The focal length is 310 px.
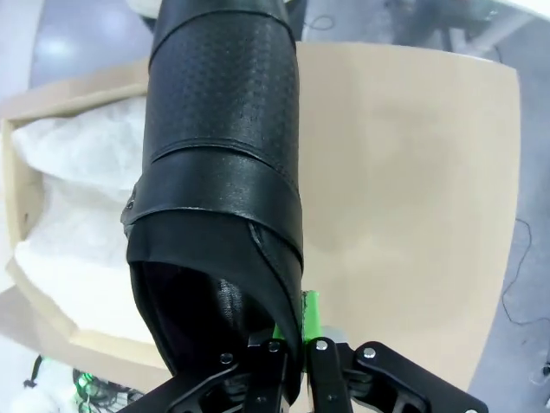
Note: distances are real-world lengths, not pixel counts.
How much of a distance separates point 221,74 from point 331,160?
11.70 inches

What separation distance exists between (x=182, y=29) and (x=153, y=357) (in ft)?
1.635

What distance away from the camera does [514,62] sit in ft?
3.376

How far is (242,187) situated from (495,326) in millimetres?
1769

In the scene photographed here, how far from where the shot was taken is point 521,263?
1195mm

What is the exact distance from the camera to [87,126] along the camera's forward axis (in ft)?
1.113

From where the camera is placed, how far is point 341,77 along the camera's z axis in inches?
14.59

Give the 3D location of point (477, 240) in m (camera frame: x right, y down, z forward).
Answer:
(0.286, 0.046, 0.378)

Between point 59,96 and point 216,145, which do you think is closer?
point 216,145

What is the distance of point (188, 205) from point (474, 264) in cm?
43.6

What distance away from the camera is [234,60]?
0.110 meters

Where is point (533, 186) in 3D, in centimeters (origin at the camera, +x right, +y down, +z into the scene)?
(122.4, -10.3, 112.1)

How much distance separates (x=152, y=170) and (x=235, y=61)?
1.99 inches

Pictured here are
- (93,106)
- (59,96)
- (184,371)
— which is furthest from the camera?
(59,96)

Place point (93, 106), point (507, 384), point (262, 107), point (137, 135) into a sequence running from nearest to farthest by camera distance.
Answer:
point (262, 107) → point (137, 135) → point (93, 106) → point (507, 384)

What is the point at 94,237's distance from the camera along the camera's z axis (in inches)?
14.24

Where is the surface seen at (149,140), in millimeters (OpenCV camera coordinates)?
(-48, -26, 113)

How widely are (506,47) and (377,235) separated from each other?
1.362 meters

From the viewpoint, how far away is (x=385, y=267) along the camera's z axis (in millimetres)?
404

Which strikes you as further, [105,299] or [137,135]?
[105,299]

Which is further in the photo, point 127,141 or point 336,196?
point 336,196

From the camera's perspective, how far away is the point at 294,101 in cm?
12.6

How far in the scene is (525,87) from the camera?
104.1 centimetres
